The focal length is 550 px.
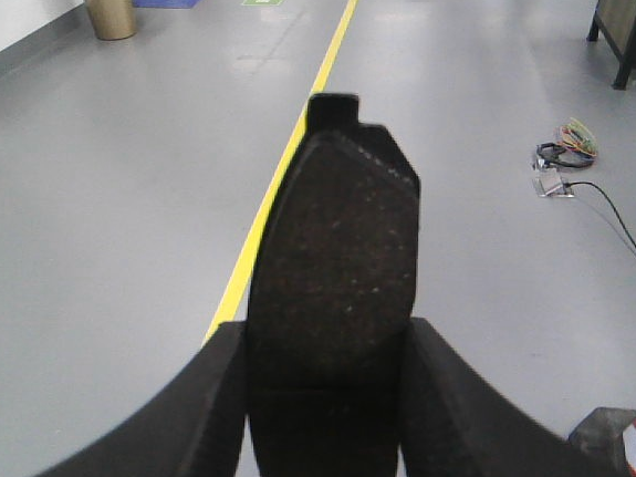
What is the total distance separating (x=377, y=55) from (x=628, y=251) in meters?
1.75

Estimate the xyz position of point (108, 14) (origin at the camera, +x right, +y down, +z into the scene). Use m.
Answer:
(-1.222, -1.310, 3.200)

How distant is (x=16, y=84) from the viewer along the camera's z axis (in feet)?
9.31

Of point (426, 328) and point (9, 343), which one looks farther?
point (9, 343)

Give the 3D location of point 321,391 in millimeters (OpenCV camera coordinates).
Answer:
(1, 34, 124)

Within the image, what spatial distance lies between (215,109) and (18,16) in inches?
55.10

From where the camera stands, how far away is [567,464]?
71 millimetres

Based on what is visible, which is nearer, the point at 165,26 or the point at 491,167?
the point at 491,167

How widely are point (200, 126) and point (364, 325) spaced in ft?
7.74

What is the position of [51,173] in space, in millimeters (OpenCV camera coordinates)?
(-1026, -253, 2124)

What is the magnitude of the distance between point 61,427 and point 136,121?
1530 millimetres

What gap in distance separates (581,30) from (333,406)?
3.54m

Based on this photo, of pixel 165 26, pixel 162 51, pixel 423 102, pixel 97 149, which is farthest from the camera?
pixel 165 26

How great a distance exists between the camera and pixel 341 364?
4.85 inches

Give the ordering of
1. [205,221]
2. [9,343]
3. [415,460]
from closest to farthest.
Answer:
1. [415,460]
2. [9,343]
3. [205,221]

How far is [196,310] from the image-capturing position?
4.986ft

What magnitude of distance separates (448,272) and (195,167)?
1.05 metres

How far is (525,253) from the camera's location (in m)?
1.67

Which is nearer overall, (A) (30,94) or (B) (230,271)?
(B) (230,271)

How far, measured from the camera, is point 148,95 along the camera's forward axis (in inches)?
104.01

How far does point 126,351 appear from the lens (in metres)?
1.42

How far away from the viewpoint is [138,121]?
7.992 ft

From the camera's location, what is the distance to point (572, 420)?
4.065 feet
